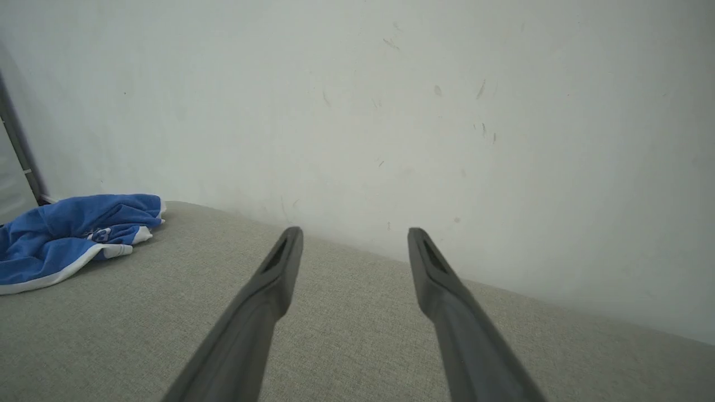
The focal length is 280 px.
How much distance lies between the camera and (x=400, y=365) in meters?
0.27

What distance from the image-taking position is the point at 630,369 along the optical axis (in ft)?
0.91

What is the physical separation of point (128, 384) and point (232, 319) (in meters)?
0.26

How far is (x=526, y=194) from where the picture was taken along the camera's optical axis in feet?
1.42

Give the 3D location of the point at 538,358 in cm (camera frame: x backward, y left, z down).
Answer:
(-28.4, -19.4, 16.7)

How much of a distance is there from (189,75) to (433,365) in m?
0.73

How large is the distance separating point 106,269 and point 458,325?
0.47 meters

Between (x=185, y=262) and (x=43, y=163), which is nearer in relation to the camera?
(x=185, y=262)

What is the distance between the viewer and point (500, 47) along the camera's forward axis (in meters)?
0.37

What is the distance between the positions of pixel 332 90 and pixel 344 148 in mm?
107

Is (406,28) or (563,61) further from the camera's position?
(406,28)

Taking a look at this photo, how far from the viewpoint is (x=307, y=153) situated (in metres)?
0.58

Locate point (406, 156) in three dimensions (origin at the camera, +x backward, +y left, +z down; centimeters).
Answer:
(-49.0, -9.2, -7.9)

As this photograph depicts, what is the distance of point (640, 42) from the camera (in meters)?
0.31

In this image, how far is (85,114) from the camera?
2.821ft

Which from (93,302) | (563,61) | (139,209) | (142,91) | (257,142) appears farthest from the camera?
(142,91)

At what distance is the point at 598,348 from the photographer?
0.30 metres

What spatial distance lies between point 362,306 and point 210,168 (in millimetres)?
584

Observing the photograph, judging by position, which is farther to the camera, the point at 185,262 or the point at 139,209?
the point at 139,209

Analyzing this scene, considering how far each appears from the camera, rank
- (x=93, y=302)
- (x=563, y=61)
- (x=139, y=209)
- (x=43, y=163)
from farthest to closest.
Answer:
(x=43, y=163), (x=139, y=209), (x=563, y=61), (x=93, y=302)

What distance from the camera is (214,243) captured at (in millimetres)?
445

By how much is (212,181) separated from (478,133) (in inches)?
25.65

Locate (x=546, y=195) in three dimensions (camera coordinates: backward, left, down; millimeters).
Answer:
(-422, -297, -8)
